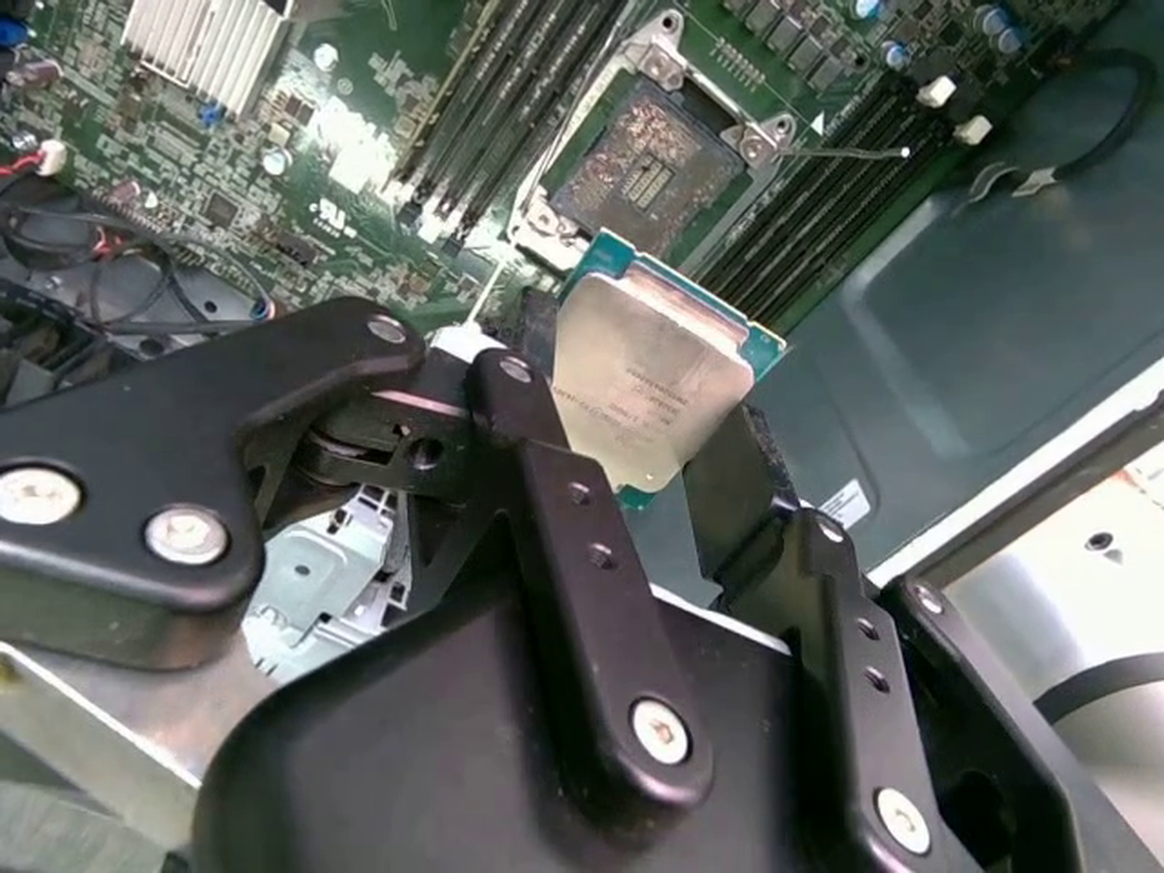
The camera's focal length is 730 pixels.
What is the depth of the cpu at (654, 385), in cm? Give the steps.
Real span: about 4.0 cm
Endpoints: (557, 323), (716, 425)
Apparent span = sqrt((716 - 557)^2 + (425 - 323)^2) = 189 px
Depth = focal length * real span / apparent span = 730 * 4.0 / 189 = 15.4 cm
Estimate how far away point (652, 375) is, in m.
0.146
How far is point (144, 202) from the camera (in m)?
0.292
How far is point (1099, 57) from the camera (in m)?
0.237
